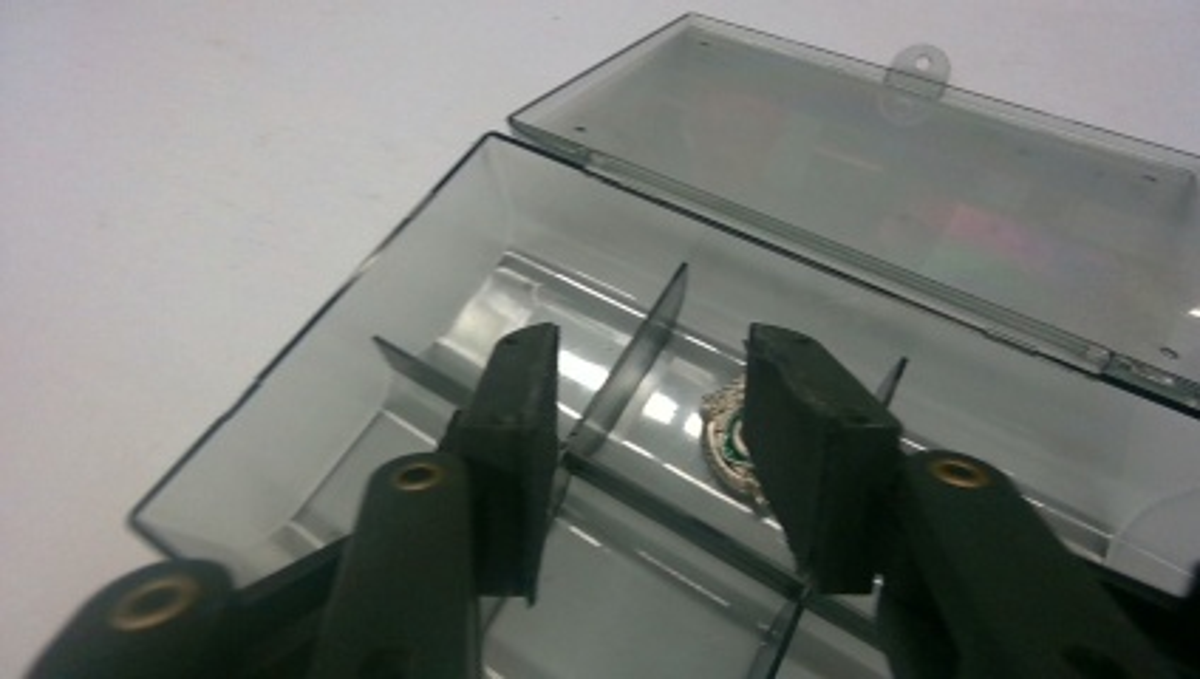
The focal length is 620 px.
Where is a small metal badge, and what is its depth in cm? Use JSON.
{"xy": [725, 456], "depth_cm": 16.4}
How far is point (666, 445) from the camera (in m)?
0.167
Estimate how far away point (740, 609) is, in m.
0.145
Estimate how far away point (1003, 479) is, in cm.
6.9
